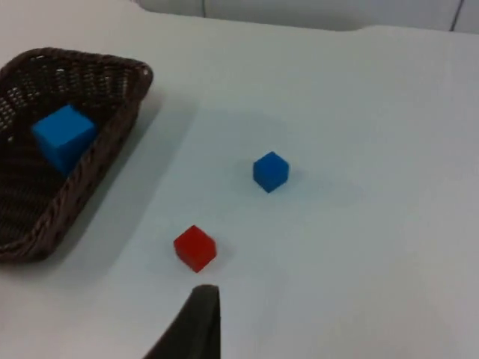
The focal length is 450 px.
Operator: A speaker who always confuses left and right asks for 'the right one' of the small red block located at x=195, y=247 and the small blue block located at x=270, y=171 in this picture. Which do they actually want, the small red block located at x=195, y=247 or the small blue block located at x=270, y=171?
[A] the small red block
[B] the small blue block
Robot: A
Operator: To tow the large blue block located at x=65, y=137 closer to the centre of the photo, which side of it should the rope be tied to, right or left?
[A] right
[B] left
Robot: A
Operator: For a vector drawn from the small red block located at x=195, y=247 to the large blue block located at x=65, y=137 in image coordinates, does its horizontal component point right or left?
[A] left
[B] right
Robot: A
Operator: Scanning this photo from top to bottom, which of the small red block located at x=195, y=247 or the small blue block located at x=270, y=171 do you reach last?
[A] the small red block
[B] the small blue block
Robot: A
